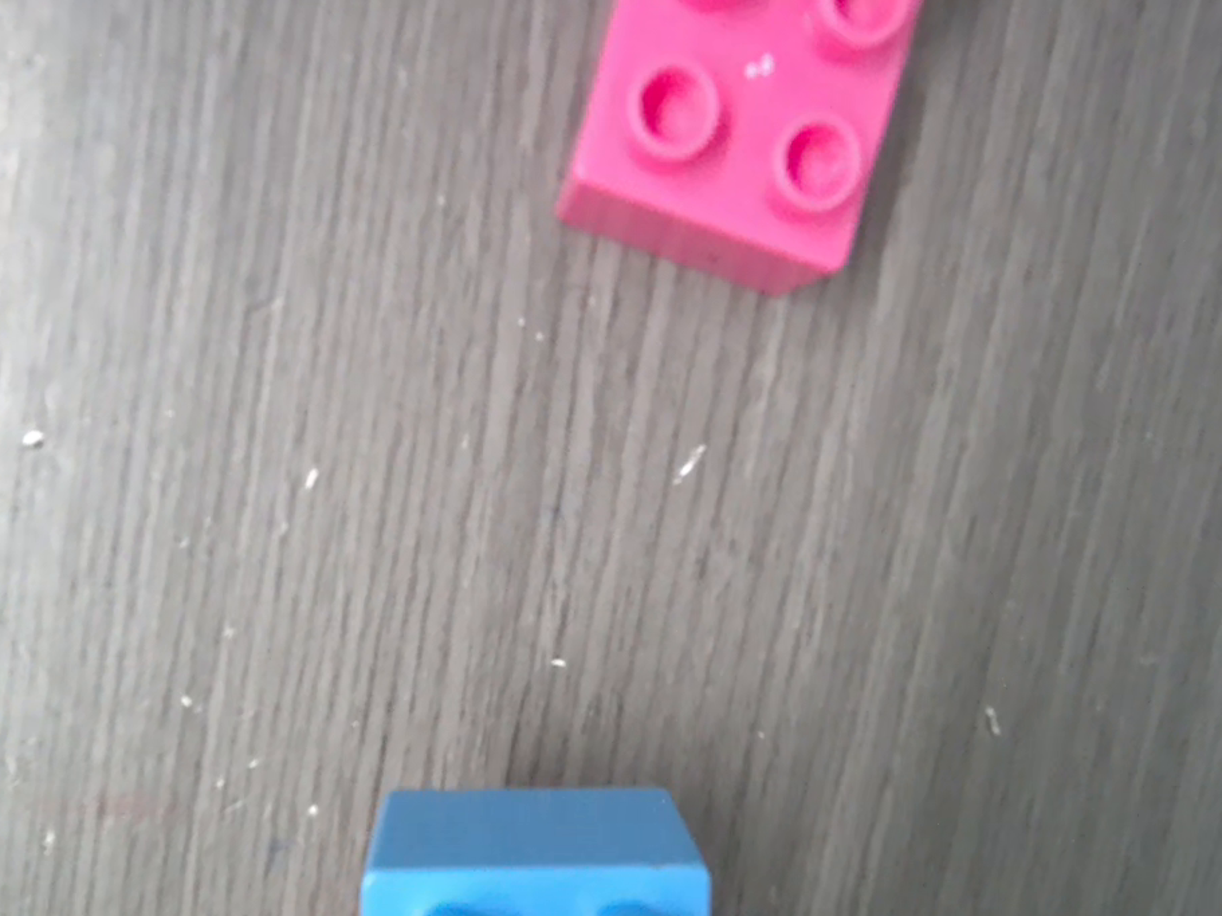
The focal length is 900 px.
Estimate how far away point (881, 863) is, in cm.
12.9
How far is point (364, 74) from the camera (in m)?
0.109
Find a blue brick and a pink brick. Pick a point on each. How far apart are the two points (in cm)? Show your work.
Blue brick: pixel (538, 899), depth ≈ 7.6 cm
Pink brick: pixel (753, 55), depth ≈ 9.5 cm
Difference in the image plane ≈ 7.9 cm
Depth difference = 9.5 − 7.6 = 1.9 cm
Straight-line distance = √(difference in the image plane² + depth difference²) = √(7.9² + 1.9²) = 8.1 cm
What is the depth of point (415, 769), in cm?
12.0
